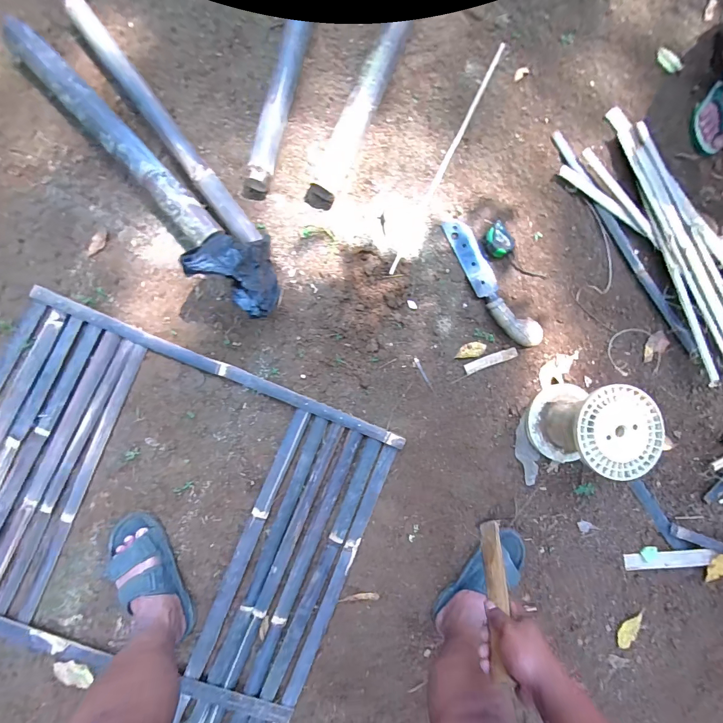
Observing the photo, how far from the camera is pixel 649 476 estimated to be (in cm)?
98.0

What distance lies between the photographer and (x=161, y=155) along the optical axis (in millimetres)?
866

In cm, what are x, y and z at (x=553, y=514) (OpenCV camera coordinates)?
(49.1, 39.1, 95.2)

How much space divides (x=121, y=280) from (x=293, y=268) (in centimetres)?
39.3

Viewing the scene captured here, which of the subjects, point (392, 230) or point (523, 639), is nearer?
point (523, 639)

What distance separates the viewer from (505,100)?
97.7cm

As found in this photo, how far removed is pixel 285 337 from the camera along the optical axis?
89.2 cm

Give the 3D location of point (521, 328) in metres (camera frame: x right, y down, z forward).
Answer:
(0.393, -0.081, 0.913)

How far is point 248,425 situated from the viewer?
0.873 metres

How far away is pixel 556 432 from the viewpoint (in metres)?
0.919

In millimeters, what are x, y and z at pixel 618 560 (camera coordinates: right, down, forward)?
(658, 509, 952)

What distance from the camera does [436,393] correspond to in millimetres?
924

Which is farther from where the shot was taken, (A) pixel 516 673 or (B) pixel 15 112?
(B) pixel 15 112

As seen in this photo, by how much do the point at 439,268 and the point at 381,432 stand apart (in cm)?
43.7

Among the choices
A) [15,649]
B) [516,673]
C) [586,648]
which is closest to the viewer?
[516,673]

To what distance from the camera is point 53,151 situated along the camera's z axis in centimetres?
84.0

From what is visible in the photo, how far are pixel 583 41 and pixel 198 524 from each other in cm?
159.5

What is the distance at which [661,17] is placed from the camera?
1.045 metres

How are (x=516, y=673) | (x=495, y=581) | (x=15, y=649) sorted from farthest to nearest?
(x=15, y=649), (x=495, y=581), (x=516, y=673)

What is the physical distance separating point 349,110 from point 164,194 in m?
0.457

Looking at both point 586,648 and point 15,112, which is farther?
point 586,648

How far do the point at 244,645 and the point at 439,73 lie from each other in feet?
4.788

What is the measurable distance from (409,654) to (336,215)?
3.571ft
